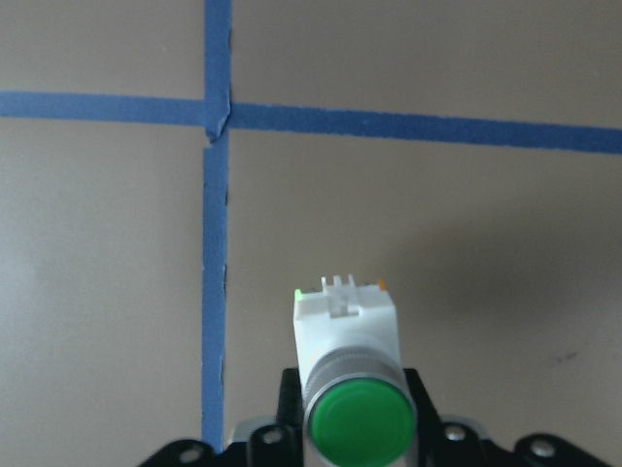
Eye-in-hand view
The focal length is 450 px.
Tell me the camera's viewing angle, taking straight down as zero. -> approx. 12 degrees
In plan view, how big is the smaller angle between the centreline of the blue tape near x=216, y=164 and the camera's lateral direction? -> approx. 87 degrees
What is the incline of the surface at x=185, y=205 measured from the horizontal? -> approx. 0 degrees
